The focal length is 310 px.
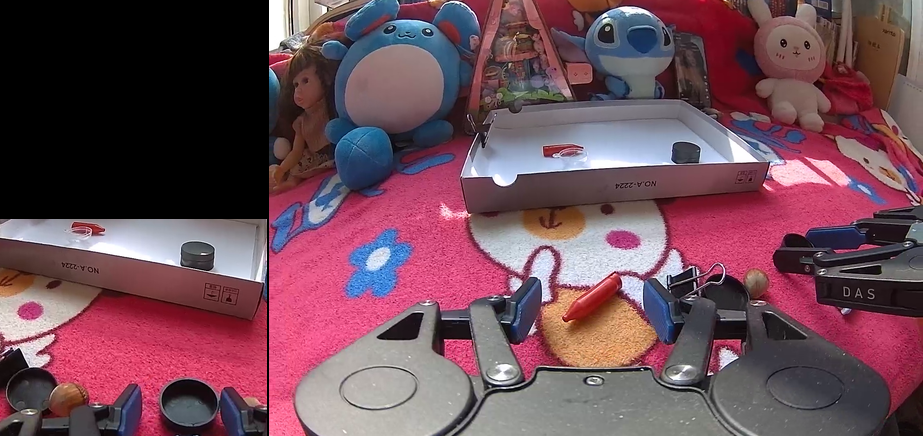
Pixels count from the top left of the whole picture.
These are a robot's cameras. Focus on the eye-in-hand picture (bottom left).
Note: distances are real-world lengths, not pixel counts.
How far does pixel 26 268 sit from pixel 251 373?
226mm

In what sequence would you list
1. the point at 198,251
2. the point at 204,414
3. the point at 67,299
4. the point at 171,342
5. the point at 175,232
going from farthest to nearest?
the point at 175,232
the point at 198,251
the point at 67,299
the point at 171,342
the point at 204,414

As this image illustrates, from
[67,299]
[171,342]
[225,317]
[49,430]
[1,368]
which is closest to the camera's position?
[49,430]

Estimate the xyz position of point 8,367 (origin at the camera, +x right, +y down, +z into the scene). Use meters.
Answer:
(-0.081, 0.025, 0.188)

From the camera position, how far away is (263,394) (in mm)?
177

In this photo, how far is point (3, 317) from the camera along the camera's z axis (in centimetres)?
24.2

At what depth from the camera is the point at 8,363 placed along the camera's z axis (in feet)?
0.615

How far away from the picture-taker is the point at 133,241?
1.132 feet

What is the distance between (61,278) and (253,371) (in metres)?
0.186

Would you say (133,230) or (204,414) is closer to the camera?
(204,414)

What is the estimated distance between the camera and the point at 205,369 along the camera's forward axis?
19.7 centimetres

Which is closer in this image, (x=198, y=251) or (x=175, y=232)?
(x=198, y=251)

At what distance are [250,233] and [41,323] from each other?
279 mm

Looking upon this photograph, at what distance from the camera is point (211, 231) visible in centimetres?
36.8

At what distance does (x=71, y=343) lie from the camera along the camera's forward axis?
0.220 meters

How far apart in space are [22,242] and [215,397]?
22.1 cm

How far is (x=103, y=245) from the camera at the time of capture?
33.2 centimetres

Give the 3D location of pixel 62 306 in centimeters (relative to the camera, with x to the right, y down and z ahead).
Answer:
(-5.9, -1.7, 25.2)

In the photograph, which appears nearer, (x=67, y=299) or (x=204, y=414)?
(x=204, y=414)

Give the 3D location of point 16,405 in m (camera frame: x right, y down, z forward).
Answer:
(-0.071, 0.046, 0.174)

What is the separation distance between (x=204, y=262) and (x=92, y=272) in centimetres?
10.6

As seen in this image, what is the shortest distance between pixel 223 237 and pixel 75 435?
1.089 feet

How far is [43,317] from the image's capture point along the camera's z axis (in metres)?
0.242
